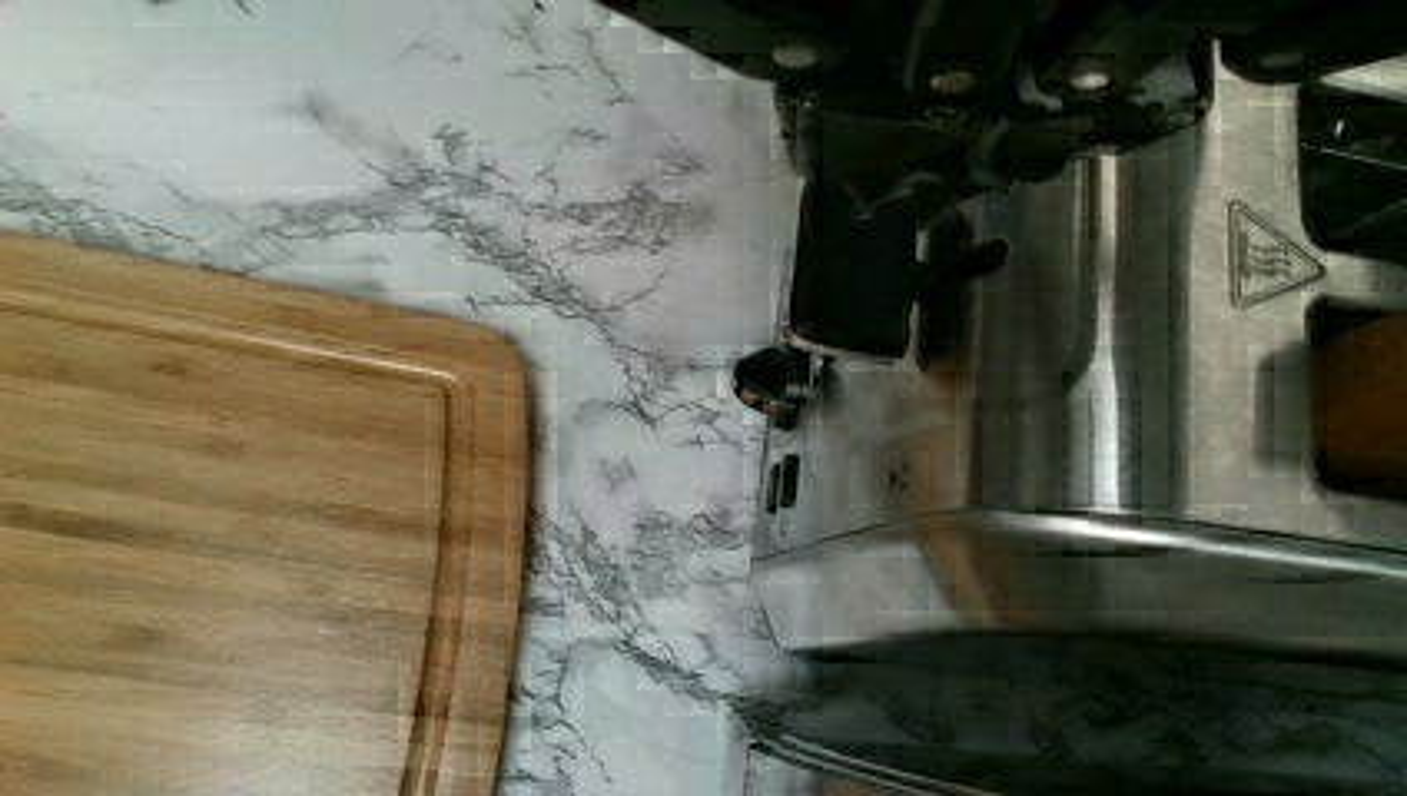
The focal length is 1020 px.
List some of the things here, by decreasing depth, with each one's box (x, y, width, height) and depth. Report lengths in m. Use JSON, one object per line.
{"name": "wooden cutting board", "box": [0, 235, 528, 561], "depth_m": 0.308}
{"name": "silver metal toaster", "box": [753, 73, 654, 584], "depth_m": 0.190}

